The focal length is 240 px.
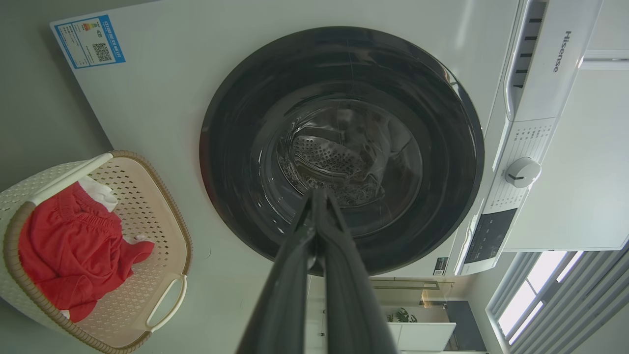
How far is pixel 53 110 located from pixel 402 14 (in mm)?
590

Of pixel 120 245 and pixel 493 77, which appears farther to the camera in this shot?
pixel 120 245

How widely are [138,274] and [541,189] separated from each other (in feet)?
2.827

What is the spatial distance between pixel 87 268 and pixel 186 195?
0.663 feet

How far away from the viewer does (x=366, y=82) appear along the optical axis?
34.9 cm

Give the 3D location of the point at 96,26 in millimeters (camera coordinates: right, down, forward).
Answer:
(-347, -258, 350)

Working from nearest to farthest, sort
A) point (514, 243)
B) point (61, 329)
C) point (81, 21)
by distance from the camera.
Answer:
point (61, 329) < point (81, 21) < point (514, 243)

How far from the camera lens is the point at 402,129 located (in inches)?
15.43

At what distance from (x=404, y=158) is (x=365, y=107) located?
0.116m

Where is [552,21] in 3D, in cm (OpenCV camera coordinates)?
(32.5, -23.3, 30.4)

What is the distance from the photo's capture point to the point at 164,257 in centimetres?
50.4

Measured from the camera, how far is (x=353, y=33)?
0.318m

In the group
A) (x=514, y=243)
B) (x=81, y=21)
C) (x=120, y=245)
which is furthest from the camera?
(x=514, y=243)

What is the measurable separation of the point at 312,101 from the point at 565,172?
0.525 meters

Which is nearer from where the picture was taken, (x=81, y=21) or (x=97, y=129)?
(x=81, y=21)

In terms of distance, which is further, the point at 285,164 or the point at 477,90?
the point at 285,164

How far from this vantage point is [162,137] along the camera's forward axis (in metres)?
0.437

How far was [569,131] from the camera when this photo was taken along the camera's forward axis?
0.416 metres

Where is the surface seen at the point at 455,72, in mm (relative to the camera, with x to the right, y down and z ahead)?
(206, -173, 344)

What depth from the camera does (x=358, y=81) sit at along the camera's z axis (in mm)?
352

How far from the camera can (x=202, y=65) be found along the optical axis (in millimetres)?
369

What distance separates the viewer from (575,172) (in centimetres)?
45.8

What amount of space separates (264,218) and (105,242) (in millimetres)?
285
